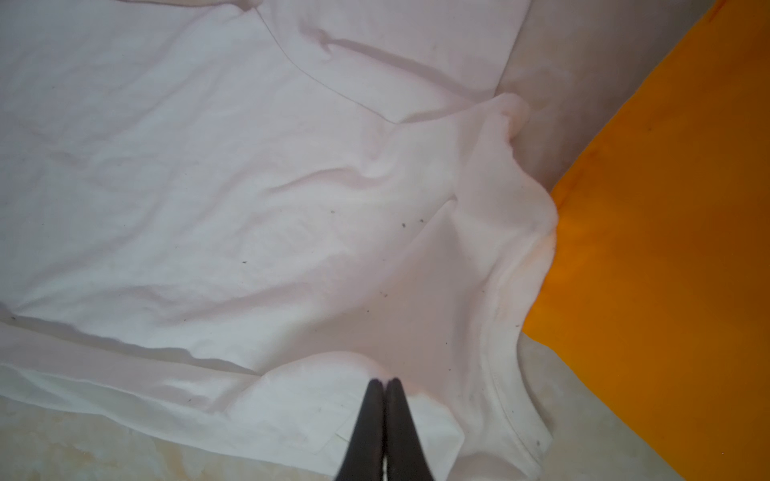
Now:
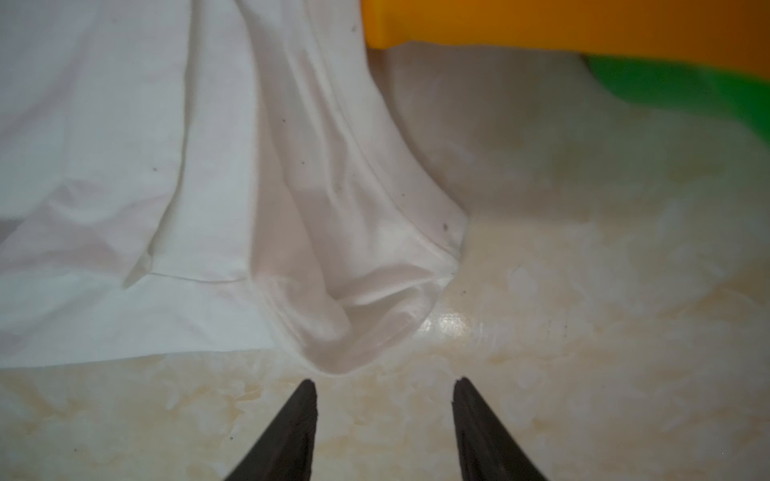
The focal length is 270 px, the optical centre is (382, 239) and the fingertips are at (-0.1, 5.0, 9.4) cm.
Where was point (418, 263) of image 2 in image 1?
[513, 461]
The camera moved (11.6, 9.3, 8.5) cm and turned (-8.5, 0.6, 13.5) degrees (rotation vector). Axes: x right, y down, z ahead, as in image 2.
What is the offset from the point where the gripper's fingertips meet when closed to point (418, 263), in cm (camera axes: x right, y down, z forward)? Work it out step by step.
In image 1: (513, 461)
Lens distortion: small
Corrected for the turn = (513, 461) rotated by (8.5, -0.6, -13.5) degrees = (537, 369)
Shift in x = 537 - 418 = 119 px
Pixels from centre = 537 - 382 = 155 px
Depth = (focal length * move right - pixels from centre * move ahead) / shift = (270 * 11.6 - 155 * 8.5) / 119 = (3132 - 1317.5) / 119 = 1814.5 / 119 = 15.2 cm
Right of the camera = (x - centre x) * depth / focal length = (418 - 382) * 15.2 / 270 = 2.0 cm
Down from the camera = (y - centre y) * depth / focal length = (263 - 239) * 15.2 / 270 = 1.4 cm
Offset = (right, down, depth) - fingertips = (2.0, 1.4, 15.2) - (-0.1, 5.0, 9.4) = (2.1, -3.6, 5.8) cm
Would the fingertips close on that exact spot? no
